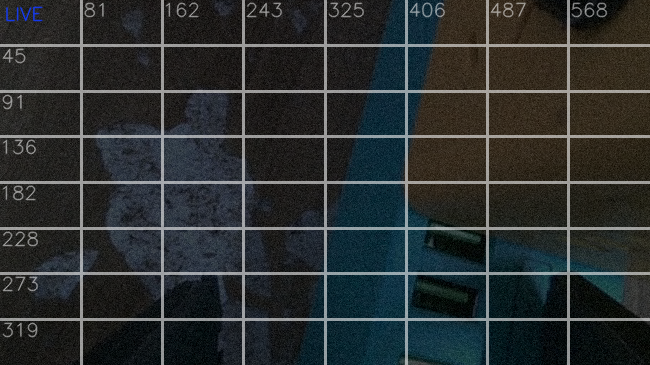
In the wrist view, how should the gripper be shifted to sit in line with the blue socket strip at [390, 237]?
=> Right by 0.2 centimetres / up by 1.5 centimetres.
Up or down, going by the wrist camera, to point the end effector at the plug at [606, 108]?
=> Up.
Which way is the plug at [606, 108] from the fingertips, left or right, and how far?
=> Right by 2.0 centimetres.
